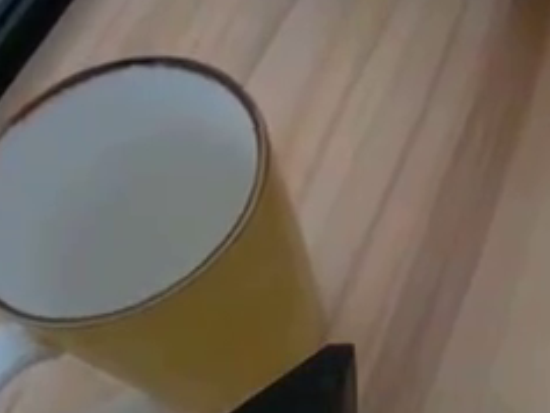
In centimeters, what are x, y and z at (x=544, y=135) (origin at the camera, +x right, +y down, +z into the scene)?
(12.7, -3.4, 34.1)

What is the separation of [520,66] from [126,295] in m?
0.244

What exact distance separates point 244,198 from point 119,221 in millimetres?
38

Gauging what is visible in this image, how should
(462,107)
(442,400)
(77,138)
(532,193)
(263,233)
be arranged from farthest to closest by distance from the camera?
(462,107), (532,193), (442,400), (77,138), (263,233)

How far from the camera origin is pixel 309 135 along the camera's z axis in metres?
0.377

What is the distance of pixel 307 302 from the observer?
0.280m

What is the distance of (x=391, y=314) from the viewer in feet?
1.027

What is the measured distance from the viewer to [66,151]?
0.251 meters

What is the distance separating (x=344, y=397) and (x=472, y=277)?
0.766 ft

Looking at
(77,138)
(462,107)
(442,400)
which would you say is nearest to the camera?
(77,138)

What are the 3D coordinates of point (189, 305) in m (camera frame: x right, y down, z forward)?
(-0.022, 0.027, 0.215)

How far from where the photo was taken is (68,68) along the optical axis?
0.445 meters

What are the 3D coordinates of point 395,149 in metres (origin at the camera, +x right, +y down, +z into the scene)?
(0.058, -0.027, 0.359)

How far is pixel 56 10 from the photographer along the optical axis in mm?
469

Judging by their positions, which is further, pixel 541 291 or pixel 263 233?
pixel 541 291

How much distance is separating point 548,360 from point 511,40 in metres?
0.176

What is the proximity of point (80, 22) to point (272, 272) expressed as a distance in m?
0.280

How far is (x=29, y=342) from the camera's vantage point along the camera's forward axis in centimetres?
23.3

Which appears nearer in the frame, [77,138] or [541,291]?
[77,138]

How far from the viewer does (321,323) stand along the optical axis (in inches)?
12.35

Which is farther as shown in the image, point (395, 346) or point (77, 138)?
point (395, 346)

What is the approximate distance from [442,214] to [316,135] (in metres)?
0.078

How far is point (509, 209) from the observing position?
0.325m
